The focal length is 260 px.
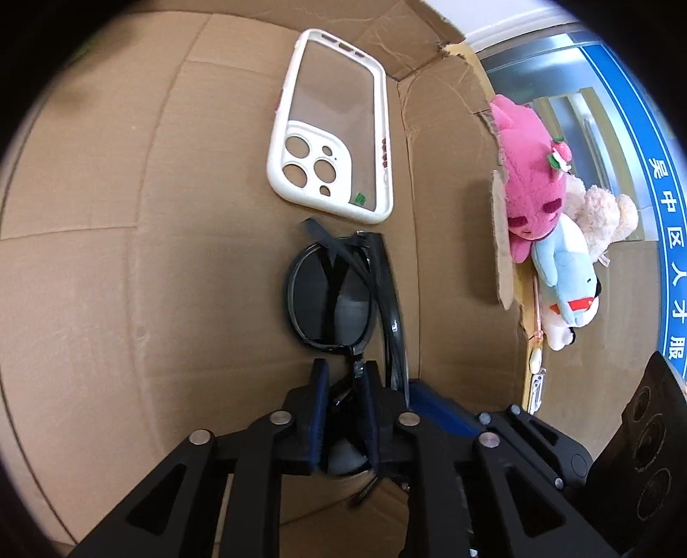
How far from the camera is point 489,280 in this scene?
0.454ft

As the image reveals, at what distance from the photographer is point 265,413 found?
0.364 ft

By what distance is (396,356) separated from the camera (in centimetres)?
11.6

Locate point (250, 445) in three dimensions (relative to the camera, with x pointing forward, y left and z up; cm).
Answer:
(6.3, 2.7, -4.2)

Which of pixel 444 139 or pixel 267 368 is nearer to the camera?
pixel 267 368

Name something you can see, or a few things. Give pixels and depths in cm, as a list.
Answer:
- open cardboard box (129, 215): 7.6 cm
- white phone case (330, 132): 13.0 cm

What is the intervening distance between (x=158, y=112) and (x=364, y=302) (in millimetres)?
141

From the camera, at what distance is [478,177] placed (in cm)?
13.7

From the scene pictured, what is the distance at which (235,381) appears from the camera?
0.340ft

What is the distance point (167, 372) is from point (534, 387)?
1.893 ft

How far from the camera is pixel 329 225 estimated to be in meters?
0.133

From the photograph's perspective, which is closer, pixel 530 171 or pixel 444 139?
pixel 444 139

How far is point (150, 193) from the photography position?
8.1 centimetres

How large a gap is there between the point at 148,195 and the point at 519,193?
0.300m

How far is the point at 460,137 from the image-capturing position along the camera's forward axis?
0.142 metres

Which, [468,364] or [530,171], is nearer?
[468,364]

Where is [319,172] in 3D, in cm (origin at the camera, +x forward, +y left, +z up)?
(12.5, 1.3, 6.4)

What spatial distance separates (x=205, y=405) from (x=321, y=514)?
10.5 centimetres
